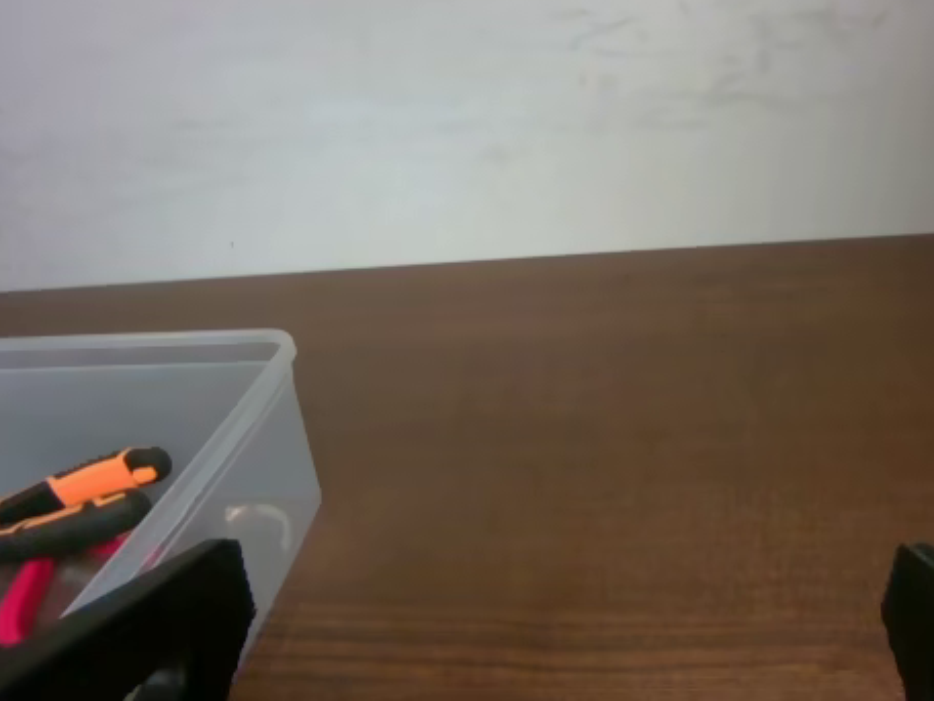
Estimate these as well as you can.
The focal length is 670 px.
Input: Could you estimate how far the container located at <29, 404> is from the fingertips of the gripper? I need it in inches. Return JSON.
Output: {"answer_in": 15}
